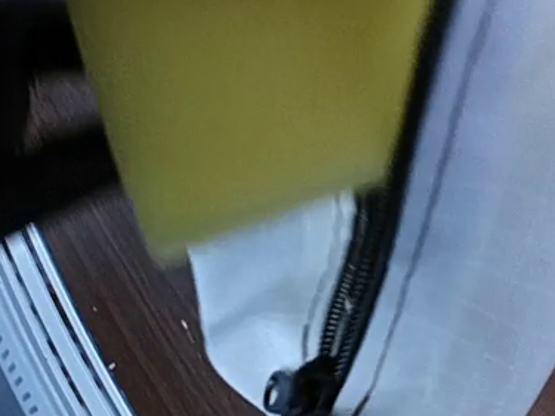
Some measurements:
**Question:** Estimate how far from the lens the point at column 139, row 262 is. I need it in cm.
**Answer:** 23.4 cm

**Question:** Guess how far the point at column 76, row 387 is from the lens. I need it in cm.
**Answer:** 28.7 cm

**Question:** Find the distance between the point at column 31, row 247 and the camera. I need it in cm.
**Answer:** 28.7 cm

**Question:** Say how far the point at column 76, row 387 is from the point at column 111, row 262. I need it in cm.
**Answer:** 10.4 cm

**Question:** Range to the point at column 179, row 407? I need it in cm.
**Answer:** 23.5 cm

**Question:** Find out if the point at column 85, row 86 is farther than 40 cm from the camera
Answer yes or no.
**Answer:** No

